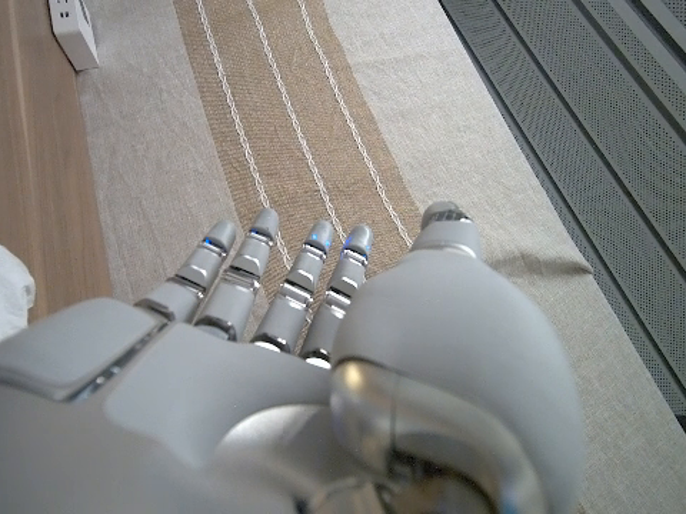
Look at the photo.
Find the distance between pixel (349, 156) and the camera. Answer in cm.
62.8 cm
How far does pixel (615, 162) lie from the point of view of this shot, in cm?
119.8 cm
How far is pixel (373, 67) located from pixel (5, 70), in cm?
61.5 cm
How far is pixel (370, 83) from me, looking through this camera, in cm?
69.6 cm
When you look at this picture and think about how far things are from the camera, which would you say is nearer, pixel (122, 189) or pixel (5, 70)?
Pixel (5, 70)
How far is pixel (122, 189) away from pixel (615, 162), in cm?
148.5 cm
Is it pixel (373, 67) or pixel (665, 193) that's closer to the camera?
Pixel (373, 67)
